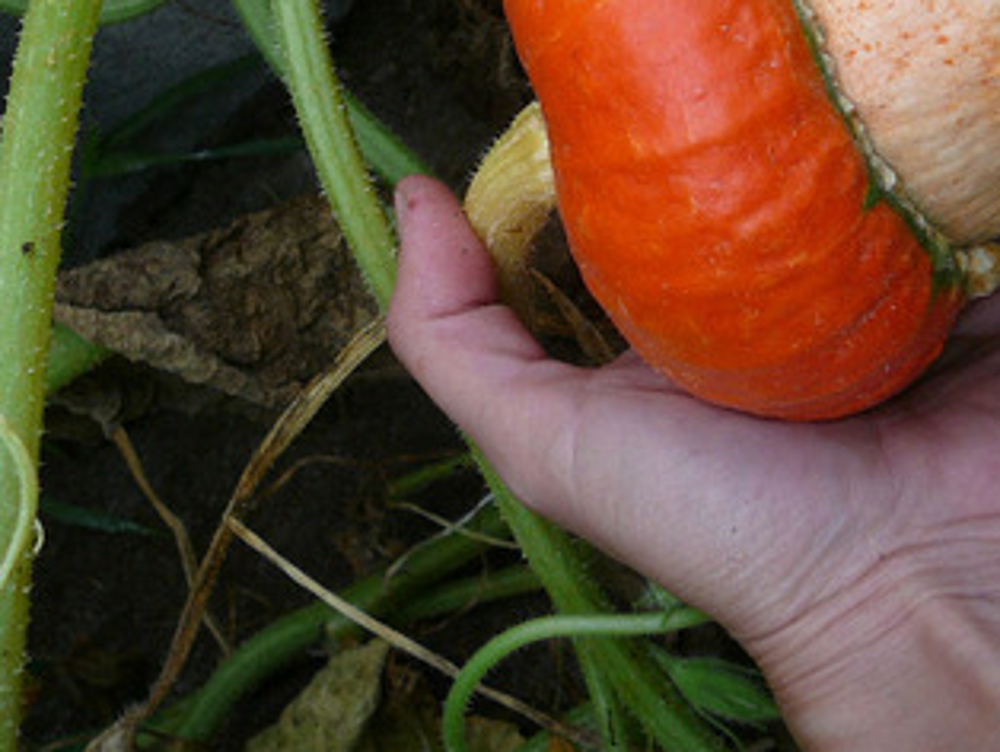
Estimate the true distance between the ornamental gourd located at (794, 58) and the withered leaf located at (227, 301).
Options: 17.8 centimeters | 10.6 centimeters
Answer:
17.8 centimeters
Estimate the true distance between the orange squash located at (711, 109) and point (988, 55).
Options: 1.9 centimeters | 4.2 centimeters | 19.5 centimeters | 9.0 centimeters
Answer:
4.2 centimeters
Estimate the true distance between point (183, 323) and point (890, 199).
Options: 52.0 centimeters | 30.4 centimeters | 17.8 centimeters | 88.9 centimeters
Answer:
17.8 centimeters
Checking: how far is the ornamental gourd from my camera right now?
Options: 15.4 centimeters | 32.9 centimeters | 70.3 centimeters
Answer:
32.9 centimeters
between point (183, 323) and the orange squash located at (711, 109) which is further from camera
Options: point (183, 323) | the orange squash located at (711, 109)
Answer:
point (183, 323)
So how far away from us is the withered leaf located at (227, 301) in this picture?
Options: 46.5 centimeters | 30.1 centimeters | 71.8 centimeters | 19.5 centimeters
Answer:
46.5 centimeters
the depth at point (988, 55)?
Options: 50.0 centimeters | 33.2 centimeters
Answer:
33.2 centimeters
